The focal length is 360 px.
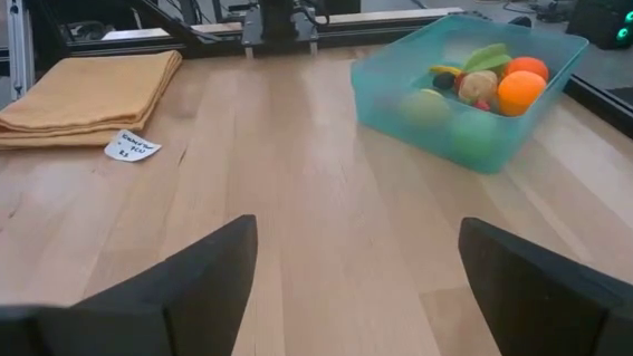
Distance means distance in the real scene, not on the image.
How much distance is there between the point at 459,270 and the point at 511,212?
8.5 centimetres

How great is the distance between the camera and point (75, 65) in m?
0.55

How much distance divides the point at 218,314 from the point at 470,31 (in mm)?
566

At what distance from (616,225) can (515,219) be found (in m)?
0.08

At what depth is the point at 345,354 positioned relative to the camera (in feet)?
0.72

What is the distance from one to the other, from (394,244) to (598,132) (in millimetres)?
294

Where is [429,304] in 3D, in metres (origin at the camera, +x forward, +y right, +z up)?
(0.243, 0.077, -0.086)

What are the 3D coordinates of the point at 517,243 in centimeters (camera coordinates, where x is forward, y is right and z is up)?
(8.1, 4.6, -1.5)

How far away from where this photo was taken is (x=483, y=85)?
0.42m

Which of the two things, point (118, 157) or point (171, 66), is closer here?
point (118, 157)

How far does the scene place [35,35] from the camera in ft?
1.81

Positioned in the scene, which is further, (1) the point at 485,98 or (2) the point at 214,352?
(1) the point at 485,98

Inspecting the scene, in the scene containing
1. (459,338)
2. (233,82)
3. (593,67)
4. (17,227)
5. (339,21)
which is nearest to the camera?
(459,338)

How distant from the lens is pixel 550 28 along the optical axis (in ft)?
9.37

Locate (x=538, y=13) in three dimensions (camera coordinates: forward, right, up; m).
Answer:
(3.110, 1.980, 1.461)

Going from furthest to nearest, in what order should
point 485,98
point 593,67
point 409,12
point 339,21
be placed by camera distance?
point 593,67 → point 409,12 → point 339,21 → point 485,98

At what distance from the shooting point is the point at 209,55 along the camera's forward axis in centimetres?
60.8

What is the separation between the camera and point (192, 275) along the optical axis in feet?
0.22

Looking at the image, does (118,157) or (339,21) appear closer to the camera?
(118,157)

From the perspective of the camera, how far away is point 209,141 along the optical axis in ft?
1.35

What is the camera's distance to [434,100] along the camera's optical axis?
337 millimetres

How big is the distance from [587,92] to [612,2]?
2891mm

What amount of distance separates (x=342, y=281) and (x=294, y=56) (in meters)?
0.44
